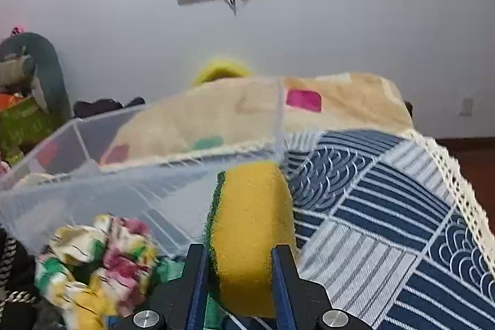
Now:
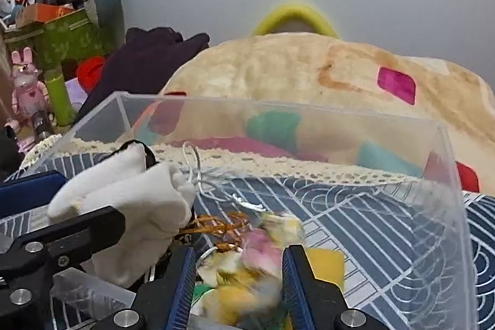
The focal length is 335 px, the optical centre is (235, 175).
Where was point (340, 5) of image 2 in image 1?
[259, 53]
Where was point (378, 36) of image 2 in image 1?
[298, 74]
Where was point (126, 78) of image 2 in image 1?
hidden
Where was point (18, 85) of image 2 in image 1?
out of view
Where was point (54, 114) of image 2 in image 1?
hidden
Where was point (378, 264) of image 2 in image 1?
hidden
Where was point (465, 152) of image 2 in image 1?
hidden
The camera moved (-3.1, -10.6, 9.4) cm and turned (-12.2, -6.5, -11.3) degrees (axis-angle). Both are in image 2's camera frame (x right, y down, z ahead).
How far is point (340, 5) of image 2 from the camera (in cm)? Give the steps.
In image 1: (259, 53)
Lens distortion: too large to triangulate
Depth: about 122.2 cm
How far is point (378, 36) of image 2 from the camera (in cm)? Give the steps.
In image 1: (298, 74)
Lens distortion: too large to triangulate
Depth: about 124.5 cm
